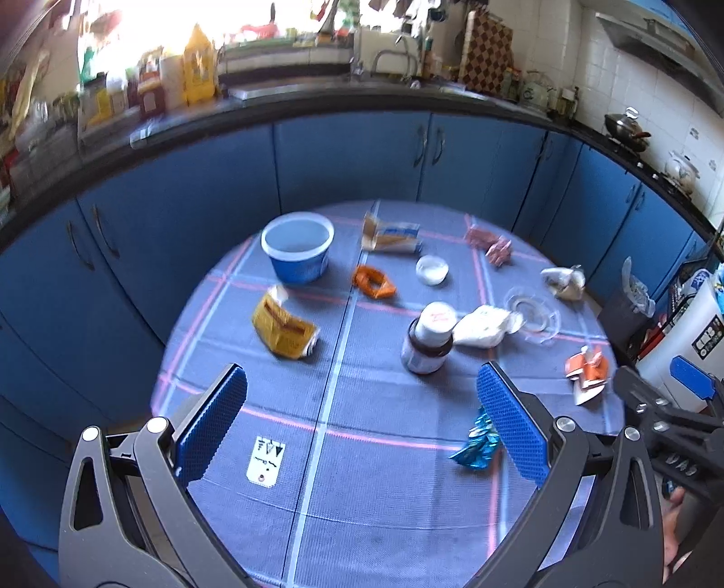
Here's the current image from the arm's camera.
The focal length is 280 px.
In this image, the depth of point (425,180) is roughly 27.1in.
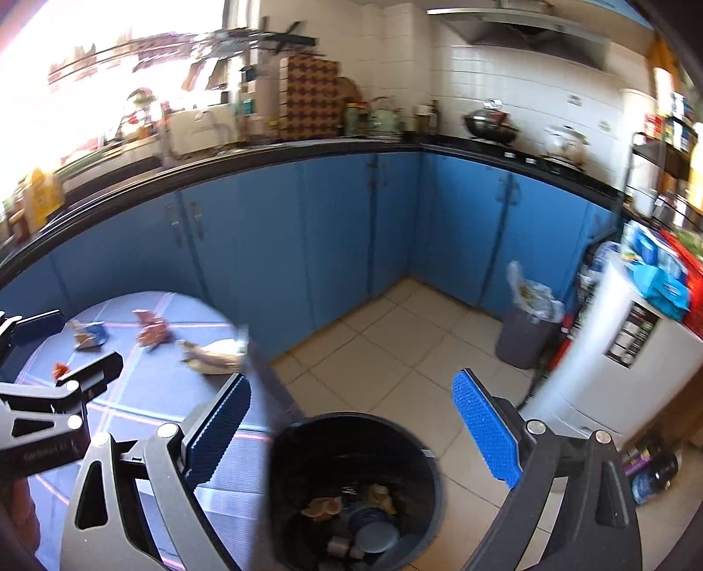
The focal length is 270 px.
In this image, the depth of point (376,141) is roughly 36.8in.
